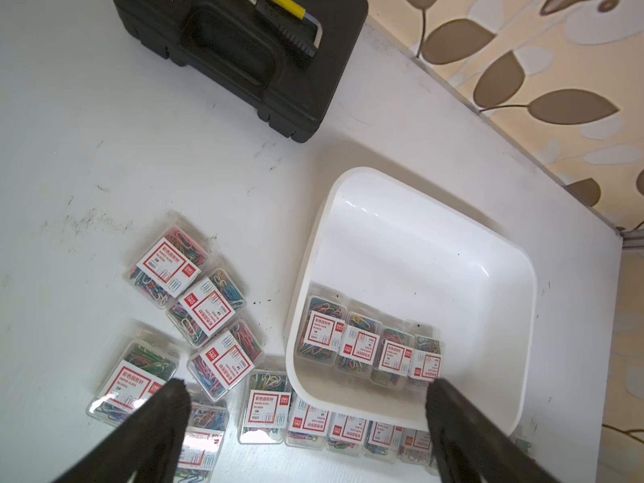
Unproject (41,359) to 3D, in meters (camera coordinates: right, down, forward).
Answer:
(-0.263, 0.103, 0.238)

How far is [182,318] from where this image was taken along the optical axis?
10.68 inches

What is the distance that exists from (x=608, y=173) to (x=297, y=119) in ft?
2.078

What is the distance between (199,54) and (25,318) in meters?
0.294

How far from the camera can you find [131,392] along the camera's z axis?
0.243 meters

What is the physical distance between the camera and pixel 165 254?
26.4 centimetres

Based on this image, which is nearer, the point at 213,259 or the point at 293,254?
the point at 213,259

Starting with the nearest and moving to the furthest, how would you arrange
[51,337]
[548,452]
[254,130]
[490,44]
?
1. [51,337]
2. [254,130]
3. [490,44]
4. [548,452]

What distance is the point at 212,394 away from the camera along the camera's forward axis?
0.274 metres

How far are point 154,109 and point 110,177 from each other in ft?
0.281

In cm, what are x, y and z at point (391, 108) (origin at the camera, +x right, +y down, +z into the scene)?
(10.7, -19.4, 42.4)

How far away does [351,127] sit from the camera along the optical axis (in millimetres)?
394

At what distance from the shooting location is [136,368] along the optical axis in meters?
0.247

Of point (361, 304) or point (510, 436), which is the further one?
point (510, 436)

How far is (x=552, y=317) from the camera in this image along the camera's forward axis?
532 mm

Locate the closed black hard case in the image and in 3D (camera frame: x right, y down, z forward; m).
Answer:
(249,54), at (-0.082, -0.196, 0.296)

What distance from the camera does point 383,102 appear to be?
41.9cm

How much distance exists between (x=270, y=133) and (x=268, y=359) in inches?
10.41
